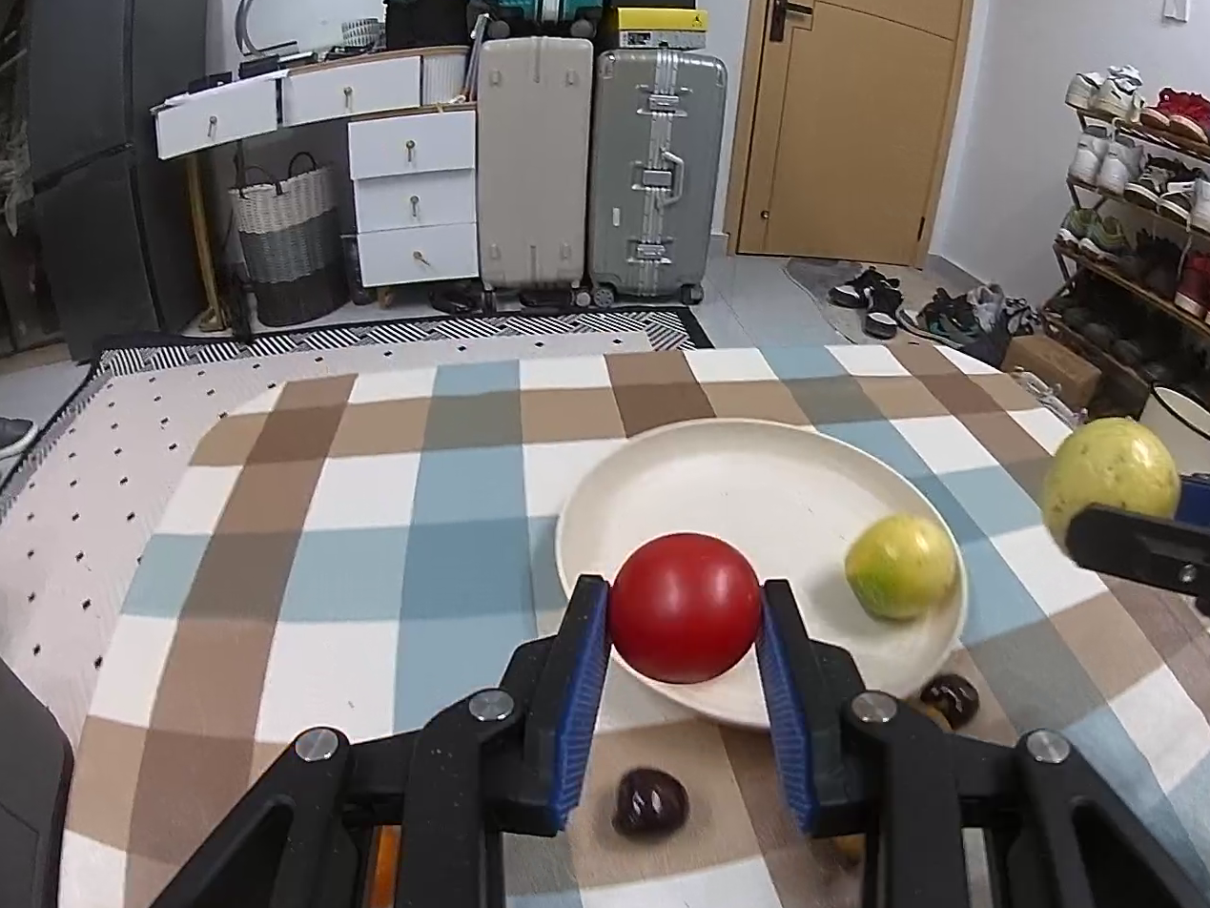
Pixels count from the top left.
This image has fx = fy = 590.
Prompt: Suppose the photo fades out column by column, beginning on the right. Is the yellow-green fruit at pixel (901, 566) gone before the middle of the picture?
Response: yes

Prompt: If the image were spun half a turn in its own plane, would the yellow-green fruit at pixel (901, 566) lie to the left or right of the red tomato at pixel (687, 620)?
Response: left

